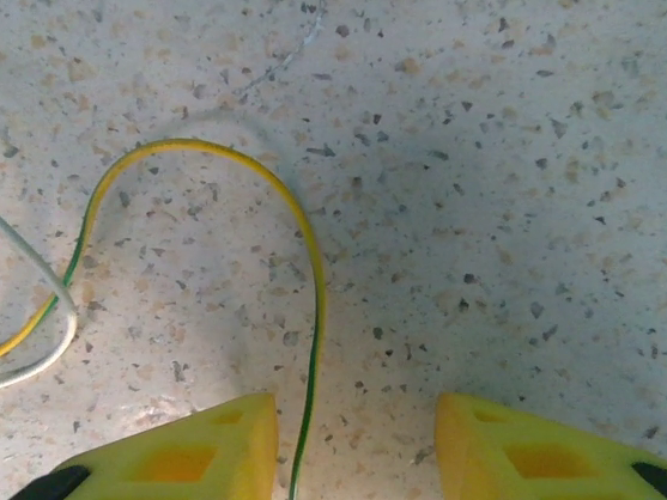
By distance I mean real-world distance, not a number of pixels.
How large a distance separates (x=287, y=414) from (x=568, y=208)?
6.9cm

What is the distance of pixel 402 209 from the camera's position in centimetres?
9.0

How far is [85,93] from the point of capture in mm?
95

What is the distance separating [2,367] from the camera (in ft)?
0.346

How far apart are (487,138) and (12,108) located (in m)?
0.095

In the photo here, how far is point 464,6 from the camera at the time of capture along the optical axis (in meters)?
0.084

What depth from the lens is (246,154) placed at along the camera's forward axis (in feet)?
0.303

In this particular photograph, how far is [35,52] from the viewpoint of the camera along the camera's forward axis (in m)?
0.095

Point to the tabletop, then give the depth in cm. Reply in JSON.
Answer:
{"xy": [503, 130], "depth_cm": 8.6}

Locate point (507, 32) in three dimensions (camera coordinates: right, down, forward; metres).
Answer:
(0.032, -0.040, 0.083)

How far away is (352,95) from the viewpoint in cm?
8.8

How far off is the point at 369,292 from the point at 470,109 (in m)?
0.040

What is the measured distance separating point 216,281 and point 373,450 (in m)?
0.048

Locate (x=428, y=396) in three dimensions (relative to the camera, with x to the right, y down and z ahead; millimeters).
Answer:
(19, 30, 94)

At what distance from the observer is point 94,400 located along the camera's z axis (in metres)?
0.104
